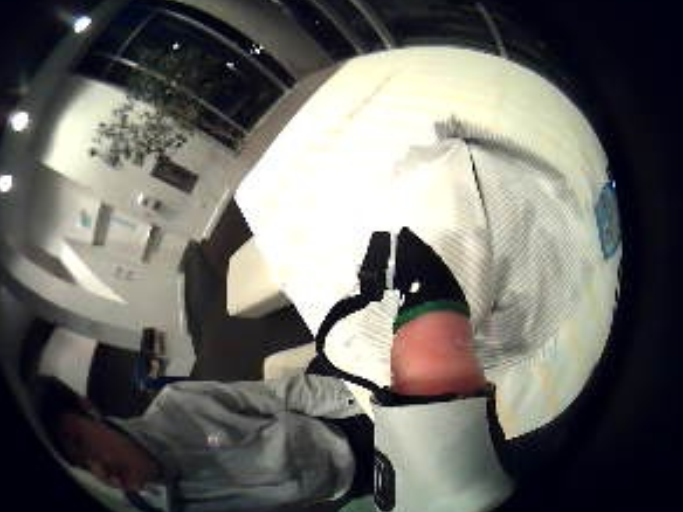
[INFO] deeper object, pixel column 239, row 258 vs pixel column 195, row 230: Pixel column 195, row 230.
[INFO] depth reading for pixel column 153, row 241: 2.02 m.
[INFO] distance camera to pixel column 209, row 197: 2.30 m.
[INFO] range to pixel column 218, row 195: 2.37 m.
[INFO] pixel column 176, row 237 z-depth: 2.28 m.
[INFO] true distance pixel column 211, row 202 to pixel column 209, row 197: 0.09 m.
